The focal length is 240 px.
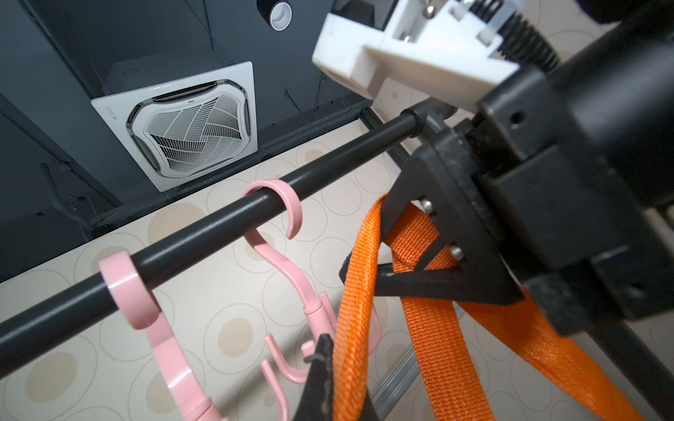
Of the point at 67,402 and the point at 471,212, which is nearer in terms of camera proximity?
the point at 471,212

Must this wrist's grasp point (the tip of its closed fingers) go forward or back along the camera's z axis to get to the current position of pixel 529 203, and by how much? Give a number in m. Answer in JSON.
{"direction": "back", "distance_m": 0.036}

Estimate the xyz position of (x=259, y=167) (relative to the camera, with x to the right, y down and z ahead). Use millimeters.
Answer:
(-174, -94, 550)

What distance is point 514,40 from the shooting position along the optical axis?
0.265ft

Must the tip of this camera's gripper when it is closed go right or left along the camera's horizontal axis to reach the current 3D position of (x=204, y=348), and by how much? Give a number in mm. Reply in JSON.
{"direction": "left", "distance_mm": 218}

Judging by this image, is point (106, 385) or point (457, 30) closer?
point (457, 30)

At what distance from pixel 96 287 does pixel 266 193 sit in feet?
0.261

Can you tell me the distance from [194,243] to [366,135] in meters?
0.125

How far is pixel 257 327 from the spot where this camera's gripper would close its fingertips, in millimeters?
389

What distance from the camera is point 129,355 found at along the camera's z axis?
36.9cm

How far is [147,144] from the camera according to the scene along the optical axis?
159.9cm

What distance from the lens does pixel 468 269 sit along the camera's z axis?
9.4 centimetres

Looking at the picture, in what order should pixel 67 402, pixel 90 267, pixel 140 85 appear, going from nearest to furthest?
pixel 67 402
pixel 90 267
pixel 140 85

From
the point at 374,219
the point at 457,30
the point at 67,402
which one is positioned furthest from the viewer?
the point at 67,402

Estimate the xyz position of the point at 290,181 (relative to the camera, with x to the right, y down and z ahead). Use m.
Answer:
(-0.026, -0.015, 0.139)

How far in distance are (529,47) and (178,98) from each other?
1928mm

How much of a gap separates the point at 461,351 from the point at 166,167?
2.251 m

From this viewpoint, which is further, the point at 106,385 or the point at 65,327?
the point at 106,385

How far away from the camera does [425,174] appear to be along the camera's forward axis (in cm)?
9.0

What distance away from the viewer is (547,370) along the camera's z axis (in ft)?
0.339

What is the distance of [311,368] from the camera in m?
0.073

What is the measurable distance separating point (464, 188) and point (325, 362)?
0.239 feet

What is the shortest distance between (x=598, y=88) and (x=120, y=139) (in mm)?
2035

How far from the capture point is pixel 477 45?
8.3cm

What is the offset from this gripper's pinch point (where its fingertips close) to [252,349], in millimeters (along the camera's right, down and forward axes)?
(-144, 179, 317)

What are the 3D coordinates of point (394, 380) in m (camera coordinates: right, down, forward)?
(0.111, 0.297, 0.437)

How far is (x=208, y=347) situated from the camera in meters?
0.398
